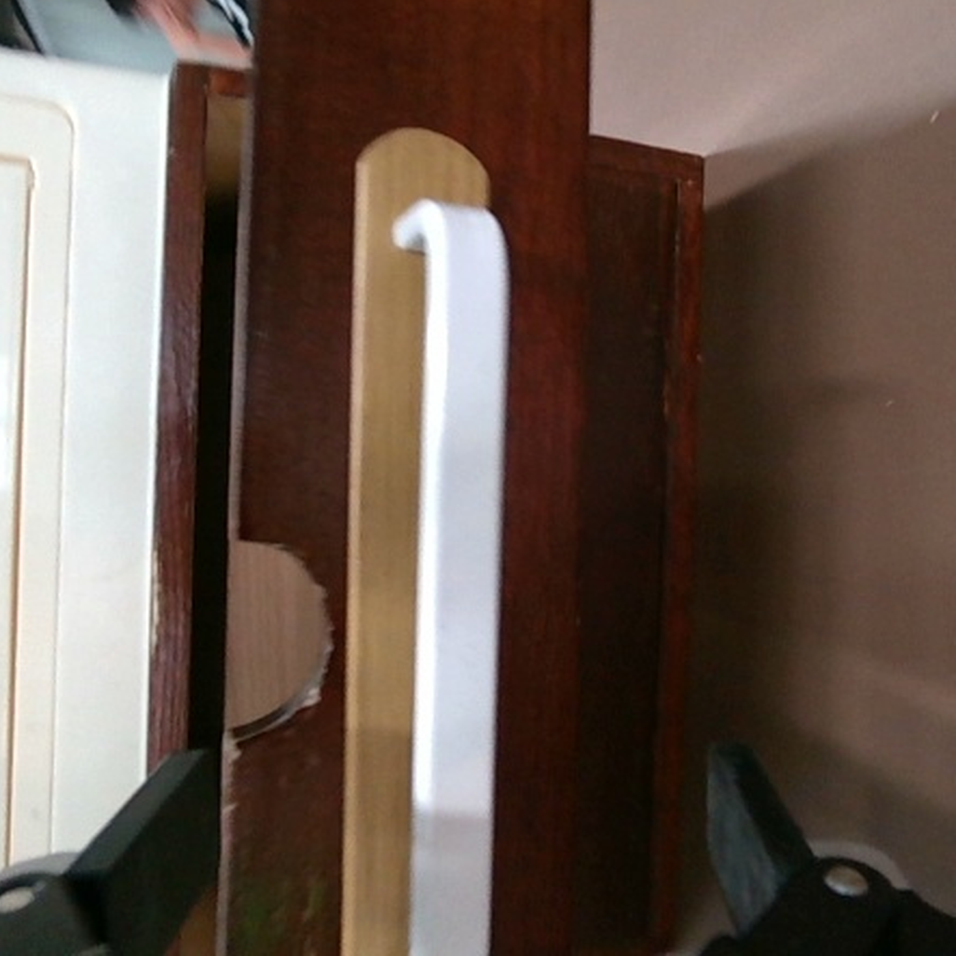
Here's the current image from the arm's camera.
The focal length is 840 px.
| gripper tip distance to the handle at column 462, row 525 (inches) | 1.6 |
